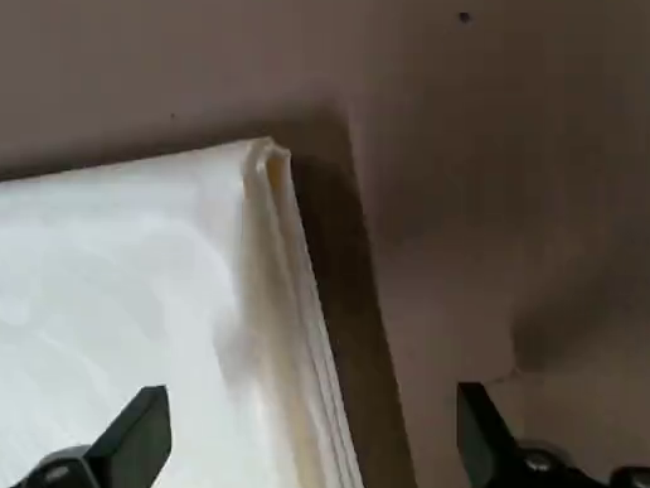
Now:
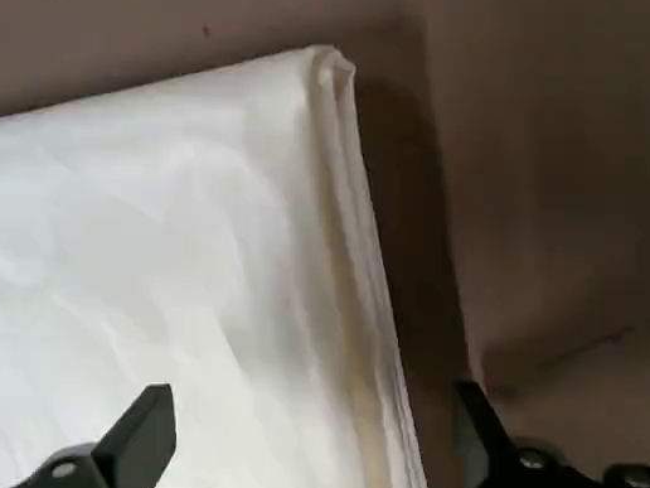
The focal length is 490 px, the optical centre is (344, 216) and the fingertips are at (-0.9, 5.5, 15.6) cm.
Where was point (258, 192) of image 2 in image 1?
[213, 252]
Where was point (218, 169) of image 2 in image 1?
[177, 234]
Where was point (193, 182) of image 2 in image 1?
[156, 243]
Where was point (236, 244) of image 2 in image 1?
[192, 293]
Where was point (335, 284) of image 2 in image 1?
[278, 315]
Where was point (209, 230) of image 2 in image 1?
[174, 281]
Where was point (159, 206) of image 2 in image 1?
[128, 261]
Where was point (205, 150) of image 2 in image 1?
[166, 219]
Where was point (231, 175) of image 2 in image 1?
[187, 240]
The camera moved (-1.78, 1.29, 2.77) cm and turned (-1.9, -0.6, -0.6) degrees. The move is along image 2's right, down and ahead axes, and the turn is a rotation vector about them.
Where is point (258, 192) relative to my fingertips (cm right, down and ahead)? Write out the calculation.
In image 1: (213, 252)
Lens distortion: small
Without the rotation = (213, 252) rotated by (1.9, 0.6, 0.6) degrees = (218, 234)
Parallax in y = 234 - 192 = 42 px
Pixels from centre = 234 - 216 = 18 px
Depth = (focal length * move down - pixels from centre * move ahead) / parallax = (490 * 1.29 - 18 * 2.77) / 42 = (632.1 - 49.86) / 42 = 582.24 / 42 = 13.9 cm
Right of the camera = (x - centre x) * depth / focal length = (258 - 344) * 13.9 / 490 = -2.4 cm
Down from the camera = (y - centre y) * depth / focal length = (192 - 216) * 13.9 / 490 = -0.7 cm
Offset = (right, down, depth) - fingertips = (-2.4, -0.7, 13.9) - (-0.9, 5.5, 15.6) = (-1.5, -6.2, -1.7) cm
Between the fingers? no
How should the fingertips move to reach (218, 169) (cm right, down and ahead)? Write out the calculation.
In image 1: (177, 234)
Lens distortion: small
Without the rotation = (177, 234) rotated by (1.9, 0.6, 0.6) degrees = (183, 216)
Parallax in y = 216 - 169 = 47 px
Pixels from centre = 216 - 216 = 0 px
Depth = (focal length * move down - pixels from centre * move ahead) / parallax = (490 * 1.29 - 0 * 2.77) / 47 = (632.1 - 0) / 47 = 632.1 / 47 = 13.4 cm
Right of the camera = (x - centre x) * depth / focal length = (218 - 344) * 13.4 / 490 = -3.4 cm
Down from the camera = (y - centre y) * depth / focal length = (169 - 216) * 13.4 / 490 = -1.3 cm
Offset = (right, down, depth) - fingertips = (-3.4, -1.3, 13.4) - (-0.9, 5.5, 15.6) = (-2.5, -6.8, -2.2) cm
Between the fingers? no
